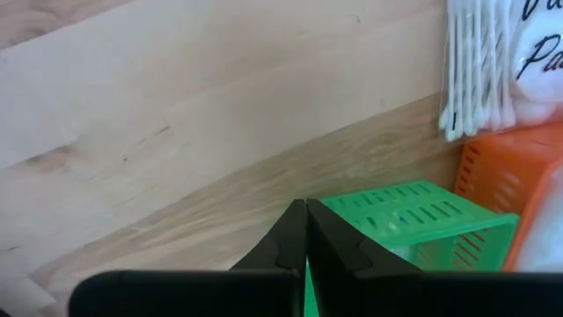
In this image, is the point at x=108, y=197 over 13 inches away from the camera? No.
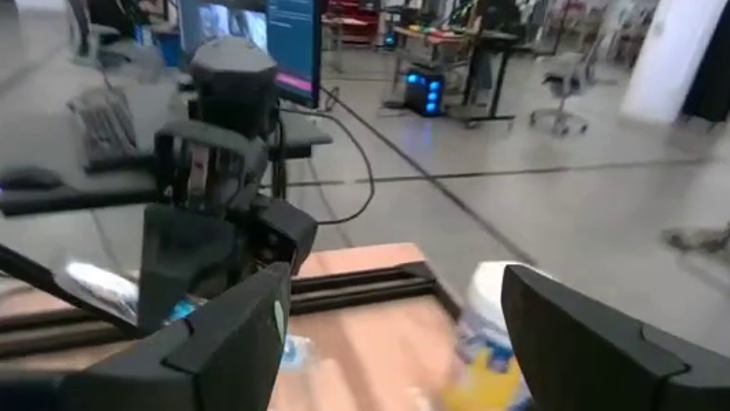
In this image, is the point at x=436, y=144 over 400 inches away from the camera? No.
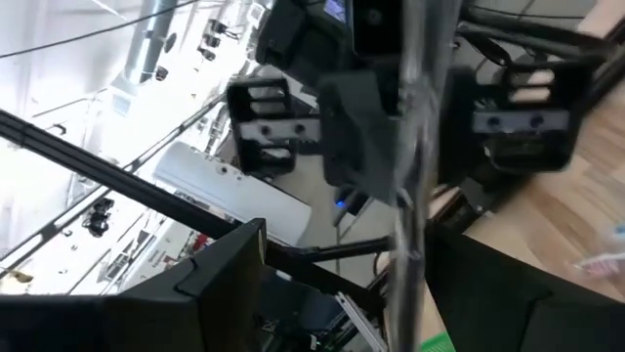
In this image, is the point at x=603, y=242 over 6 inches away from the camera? Yes.
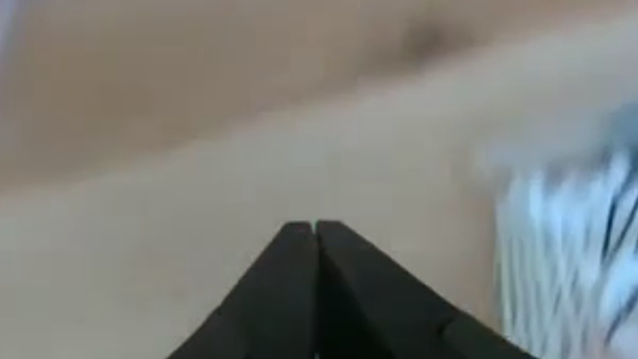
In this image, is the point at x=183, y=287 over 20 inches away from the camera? No.
